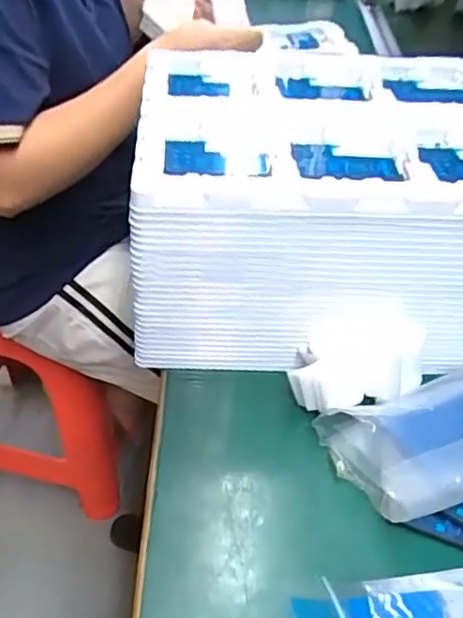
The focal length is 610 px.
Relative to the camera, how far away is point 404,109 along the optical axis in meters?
0.56

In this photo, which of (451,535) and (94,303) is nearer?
(451,535)

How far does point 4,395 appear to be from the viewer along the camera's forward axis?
142.9 cm

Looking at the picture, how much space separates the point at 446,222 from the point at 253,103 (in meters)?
0.21

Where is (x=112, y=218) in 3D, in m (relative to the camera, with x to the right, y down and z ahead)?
(-0.162, -0.115, 0.861)

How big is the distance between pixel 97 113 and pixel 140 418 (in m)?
0.69

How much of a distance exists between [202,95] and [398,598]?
1.413 ft

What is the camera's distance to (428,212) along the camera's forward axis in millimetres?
454

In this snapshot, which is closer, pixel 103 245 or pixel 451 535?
pixel 451 535

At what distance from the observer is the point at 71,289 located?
840 mm

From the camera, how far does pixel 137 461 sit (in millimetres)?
1231

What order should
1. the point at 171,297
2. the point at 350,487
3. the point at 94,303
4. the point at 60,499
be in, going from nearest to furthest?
1. the point at 350,487
2. the point at 171,297
3. the point at 94,303
4. the point at 60,499

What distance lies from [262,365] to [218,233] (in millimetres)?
130

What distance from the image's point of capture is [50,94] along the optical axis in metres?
0.70

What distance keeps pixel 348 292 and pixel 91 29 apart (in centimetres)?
46.8

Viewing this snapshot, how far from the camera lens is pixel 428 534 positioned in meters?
0.41

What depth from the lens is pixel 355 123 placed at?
548 millimetres

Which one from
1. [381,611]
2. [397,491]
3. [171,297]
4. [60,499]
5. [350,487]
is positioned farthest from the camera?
[60,499]

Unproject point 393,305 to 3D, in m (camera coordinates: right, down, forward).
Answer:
(0.125, 0.001, 0.500)

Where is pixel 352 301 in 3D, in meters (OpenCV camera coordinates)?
(0.093, -0.002, 0.499)

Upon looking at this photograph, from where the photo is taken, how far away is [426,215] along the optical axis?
0.46 meters

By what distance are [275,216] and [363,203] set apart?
0.198ft

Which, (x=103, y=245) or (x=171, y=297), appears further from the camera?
(x=103, y=245)
